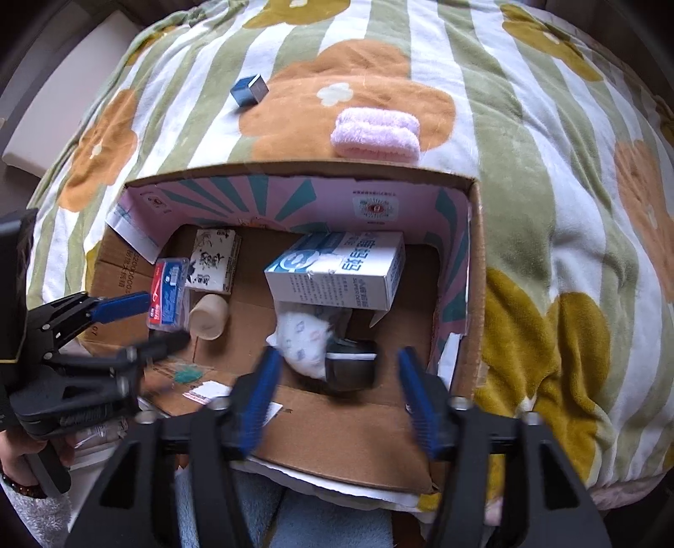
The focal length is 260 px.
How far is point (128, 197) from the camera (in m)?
0.173
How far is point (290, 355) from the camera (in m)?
0.174
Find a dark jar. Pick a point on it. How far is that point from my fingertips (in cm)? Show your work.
Where the fingertips would meet: at (340, 357), depth ≈ 12.9 cm
Dark jar: at (352, 365), depth ≈ 15.8 cm
Ahead = object depth − fingertip depth = 15.8 − 12.9 = 2.9 cm
Right of the fingertips ≈ 0.8 cm
Down from the fingertips ≈ 1.3 cm
Distance = √(ahead² + right² + down²) = √(2.9² + 0.8² + 1.3²) = 3.3 cm
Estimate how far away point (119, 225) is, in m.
0.168
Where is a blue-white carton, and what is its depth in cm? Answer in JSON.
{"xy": [337, 270], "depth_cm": 14.7}
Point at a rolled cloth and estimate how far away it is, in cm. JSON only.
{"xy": [306, 342], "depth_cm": 17.1}
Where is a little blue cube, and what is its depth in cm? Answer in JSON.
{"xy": [250, 91], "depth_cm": 23.9}
